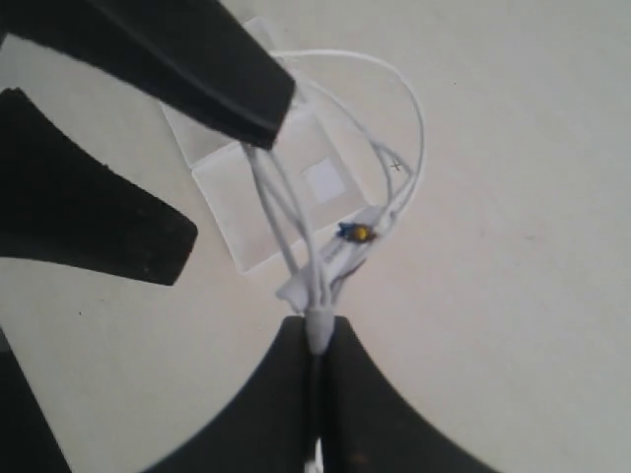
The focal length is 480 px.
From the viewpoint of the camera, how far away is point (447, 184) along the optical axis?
1.202ft

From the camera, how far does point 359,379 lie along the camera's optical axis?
87 mm

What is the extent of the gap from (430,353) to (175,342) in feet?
0.598

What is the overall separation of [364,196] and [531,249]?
0.408 feet

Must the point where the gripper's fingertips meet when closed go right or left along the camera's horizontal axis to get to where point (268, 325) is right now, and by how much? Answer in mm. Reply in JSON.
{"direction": "left", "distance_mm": 32}

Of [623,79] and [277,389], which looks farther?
[623,79]

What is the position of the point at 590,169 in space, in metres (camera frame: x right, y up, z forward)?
(0.201, 0.034, 0.356)

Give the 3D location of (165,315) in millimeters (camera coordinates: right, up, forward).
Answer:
(-111, -74, 364)

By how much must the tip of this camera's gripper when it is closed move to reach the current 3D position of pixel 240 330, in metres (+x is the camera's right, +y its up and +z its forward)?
(-0.053, -0.051, 0.234)

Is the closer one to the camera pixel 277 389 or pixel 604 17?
pixel 277 389

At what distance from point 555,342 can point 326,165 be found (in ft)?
0.666

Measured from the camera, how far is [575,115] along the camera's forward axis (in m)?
0.370

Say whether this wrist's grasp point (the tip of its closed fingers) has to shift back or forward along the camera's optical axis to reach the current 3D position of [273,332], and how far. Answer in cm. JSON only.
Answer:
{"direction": "forward", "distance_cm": 23.1}

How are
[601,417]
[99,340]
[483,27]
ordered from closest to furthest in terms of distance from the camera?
1. [601,417]
2. [99,340]
3. [483,27]

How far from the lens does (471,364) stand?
1.080ft

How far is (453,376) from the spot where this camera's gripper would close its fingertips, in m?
0.241

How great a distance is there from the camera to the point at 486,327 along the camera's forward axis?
1.098ft

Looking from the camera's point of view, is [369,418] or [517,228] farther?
[517,228]

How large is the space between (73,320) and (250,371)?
14.4 cm

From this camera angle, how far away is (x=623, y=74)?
374 mm

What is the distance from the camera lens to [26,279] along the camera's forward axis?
0.386m

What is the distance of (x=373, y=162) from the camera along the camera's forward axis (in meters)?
0.378

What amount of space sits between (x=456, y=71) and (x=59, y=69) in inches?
13.56

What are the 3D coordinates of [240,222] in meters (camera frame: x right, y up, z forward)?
(-0.057, -0.004, 0.377)

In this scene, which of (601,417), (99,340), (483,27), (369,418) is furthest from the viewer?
(483,27)

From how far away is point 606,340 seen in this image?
0.323 meters

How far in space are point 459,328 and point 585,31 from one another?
0.257 m
